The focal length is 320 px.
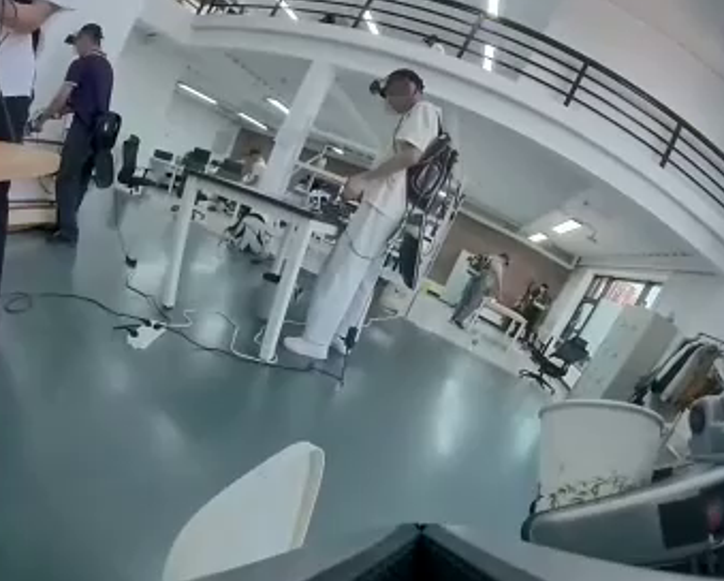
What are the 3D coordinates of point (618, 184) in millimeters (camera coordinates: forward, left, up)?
(2676, -2464, 1206)

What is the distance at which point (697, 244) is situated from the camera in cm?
245.8

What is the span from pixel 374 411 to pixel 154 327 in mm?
1107

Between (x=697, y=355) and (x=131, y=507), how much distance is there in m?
3.752

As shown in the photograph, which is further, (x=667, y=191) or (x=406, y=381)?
(x=667, y=191)

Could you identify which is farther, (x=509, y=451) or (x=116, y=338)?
(x=509, y=451)

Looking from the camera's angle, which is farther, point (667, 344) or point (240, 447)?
point (667, 344)

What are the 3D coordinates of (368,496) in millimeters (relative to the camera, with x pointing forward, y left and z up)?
(925, -3, -674)

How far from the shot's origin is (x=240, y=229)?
3.394 metres

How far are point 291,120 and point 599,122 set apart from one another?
3.196m

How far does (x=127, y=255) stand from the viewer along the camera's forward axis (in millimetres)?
2195

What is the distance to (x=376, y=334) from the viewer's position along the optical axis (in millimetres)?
2639

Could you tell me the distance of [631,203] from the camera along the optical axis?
9.113 ft

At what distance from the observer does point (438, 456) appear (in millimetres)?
1286

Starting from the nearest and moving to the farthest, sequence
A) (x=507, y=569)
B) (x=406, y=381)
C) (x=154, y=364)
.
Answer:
1. (x=507, y=569)
2. (x=154, y=364)
3. (x=406, y=381)

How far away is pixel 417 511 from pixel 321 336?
3.461 feet

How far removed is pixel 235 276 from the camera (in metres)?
2.666

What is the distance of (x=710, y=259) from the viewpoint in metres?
2.421

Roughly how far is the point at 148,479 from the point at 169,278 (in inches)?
45.58

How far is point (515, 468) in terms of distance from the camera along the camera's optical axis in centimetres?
139.2

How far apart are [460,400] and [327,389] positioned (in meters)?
1.000

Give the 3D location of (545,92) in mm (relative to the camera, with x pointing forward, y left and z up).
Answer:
(2924, -1770, 2154)

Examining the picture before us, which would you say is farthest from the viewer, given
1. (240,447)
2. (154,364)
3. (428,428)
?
(428,428)
